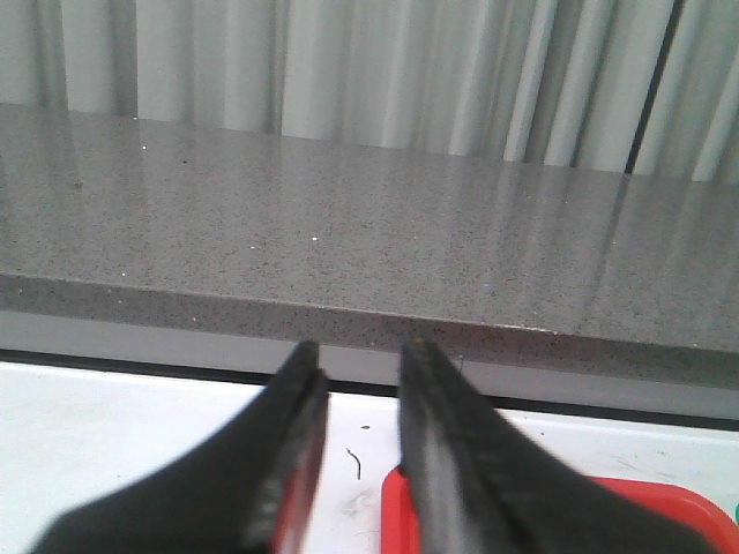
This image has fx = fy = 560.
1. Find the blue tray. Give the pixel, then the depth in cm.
I don't see any blue tray in this image.
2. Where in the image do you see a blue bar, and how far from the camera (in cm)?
I can't see the blue bar here.
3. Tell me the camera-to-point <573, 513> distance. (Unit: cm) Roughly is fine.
6cm.
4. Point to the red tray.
<398, 507>
